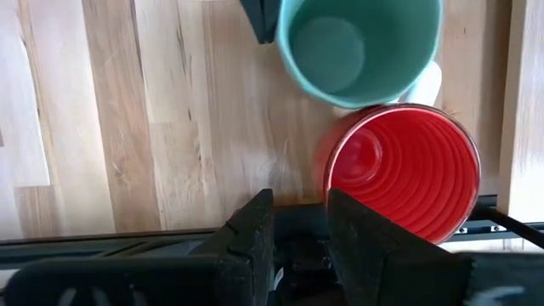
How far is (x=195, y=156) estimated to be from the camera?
0.249 m

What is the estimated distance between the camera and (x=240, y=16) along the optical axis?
232 millimetres

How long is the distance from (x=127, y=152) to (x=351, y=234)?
231mm

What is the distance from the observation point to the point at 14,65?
234 mm

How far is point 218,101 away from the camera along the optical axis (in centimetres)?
24.2

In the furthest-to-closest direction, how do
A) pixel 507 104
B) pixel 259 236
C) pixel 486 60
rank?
pixel 486 60, pixel 507 104, pixel 259 236

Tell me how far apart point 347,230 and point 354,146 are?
0.559ft

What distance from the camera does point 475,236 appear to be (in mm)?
245

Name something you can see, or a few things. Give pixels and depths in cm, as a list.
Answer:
- red mug (399, 170): 22.5 cm

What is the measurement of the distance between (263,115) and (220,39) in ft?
0.243

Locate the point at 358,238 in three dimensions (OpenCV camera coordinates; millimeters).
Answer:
(22, 23, 75)

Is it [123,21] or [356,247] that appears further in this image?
[123,21]

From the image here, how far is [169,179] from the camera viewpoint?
0.252 m

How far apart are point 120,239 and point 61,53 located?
0.171 m

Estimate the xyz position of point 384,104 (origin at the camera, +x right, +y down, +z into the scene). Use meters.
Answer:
(0.070, -0.033, 0.180)

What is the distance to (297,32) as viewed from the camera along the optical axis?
9.24 inches

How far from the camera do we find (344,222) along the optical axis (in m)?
0.084

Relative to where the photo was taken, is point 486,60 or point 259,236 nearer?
point 259,236
